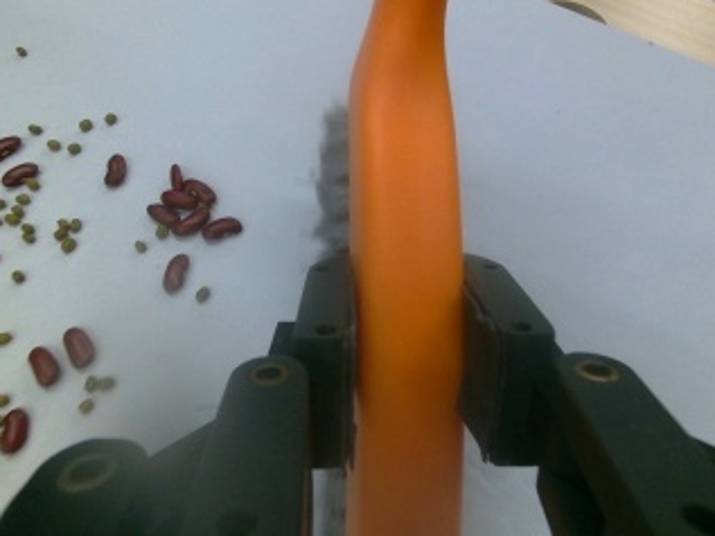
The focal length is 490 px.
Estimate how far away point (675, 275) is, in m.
0.206
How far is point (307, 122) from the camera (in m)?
0.233
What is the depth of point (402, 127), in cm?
9.0
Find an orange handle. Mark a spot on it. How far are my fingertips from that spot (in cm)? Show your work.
Where the fingertips would meet: pixel (396, 293), depth ≈ 11.2 cm
Orange handle: pixel (407, 217), depth ≈ 8.9 cm
Forward = object depth - fingertip depth = 8.9 - 11.2 = -2.3 cm
Right of the fingertips ≈ 0.0 cm
Down from the fingertips ≈ -1.5 cm
Straight-line distance = √(forward² + right² + down²) = √((-2.3)² + 0.0² + (-1.5)²) = 2.7 cm
